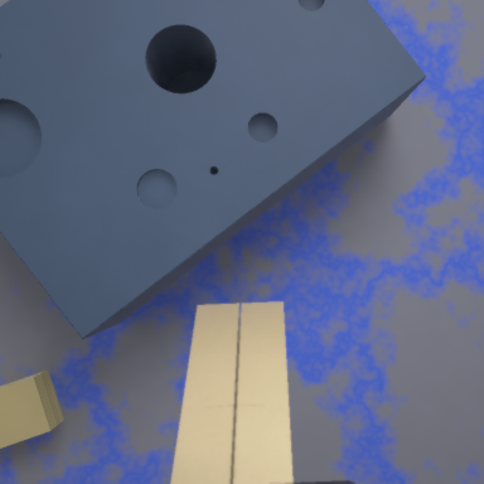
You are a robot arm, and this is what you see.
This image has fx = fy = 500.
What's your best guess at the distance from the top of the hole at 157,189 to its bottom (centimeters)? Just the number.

0.3

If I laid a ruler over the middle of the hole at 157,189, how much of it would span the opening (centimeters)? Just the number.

1.9

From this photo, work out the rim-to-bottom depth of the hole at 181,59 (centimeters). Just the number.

5.7

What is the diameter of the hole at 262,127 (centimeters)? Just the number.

1.5

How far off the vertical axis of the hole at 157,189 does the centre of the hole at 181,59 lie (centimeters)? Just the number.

6.5

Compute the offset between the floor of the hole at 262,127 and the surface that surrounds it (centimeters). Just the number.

0.5

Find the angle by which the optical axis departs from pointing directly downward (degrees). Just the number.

3

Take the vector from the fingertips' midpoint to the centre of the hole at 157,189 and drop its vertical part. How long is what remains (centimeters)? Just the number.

6.7

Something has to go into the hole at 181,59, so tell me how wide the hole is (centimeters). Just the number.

3.4

